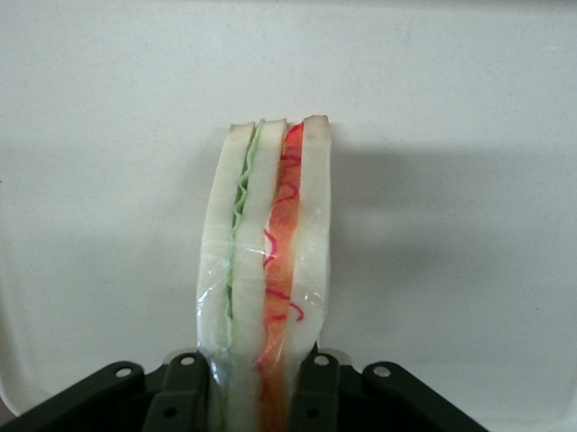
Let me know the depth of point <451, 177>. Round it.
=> The camera is 0.18 metres from point <451, 177>.
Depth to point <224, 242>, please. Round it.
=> Approximately 0.13 metres.
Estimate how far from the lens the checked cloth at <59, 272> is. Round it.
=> This photo doesn't show any checked cloth.
